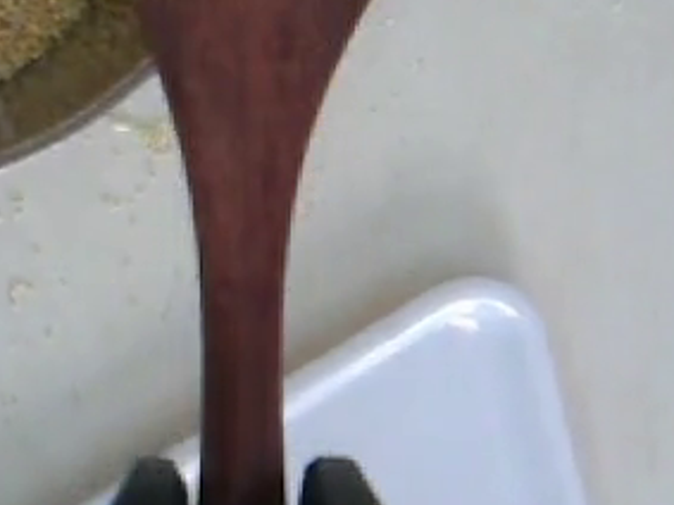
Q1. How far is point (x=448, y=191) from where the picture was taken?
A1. 327 mm.

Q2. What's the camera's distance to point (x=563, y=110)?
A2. 339 mm.

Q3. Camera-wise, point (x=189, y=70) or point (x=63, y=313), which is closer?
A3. Point (x=189, y=70).

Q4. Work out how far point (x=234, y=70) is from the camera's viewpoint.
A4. 107 mm.

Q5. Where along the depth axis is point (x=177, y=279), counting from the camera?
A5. 291 mm.

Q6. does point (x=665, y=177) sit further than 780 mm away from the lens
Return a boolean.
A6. False

